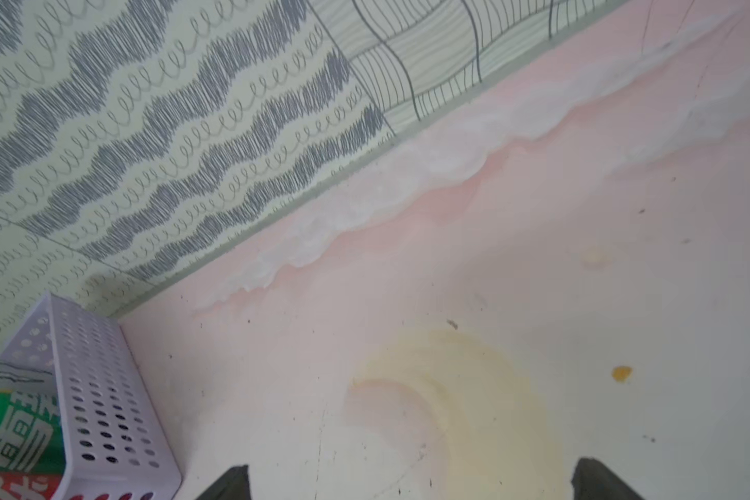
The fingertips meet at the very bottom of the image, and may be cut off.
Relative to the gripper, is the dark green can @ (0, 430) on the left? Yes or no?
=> yes
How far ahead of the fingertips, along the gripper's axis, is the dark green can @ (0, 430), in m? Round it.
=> 0.13 metres
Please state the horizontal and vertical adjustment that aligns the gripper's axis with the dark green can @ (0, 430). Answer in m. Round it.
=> left by 0.32 metres; down by 0.13 metres
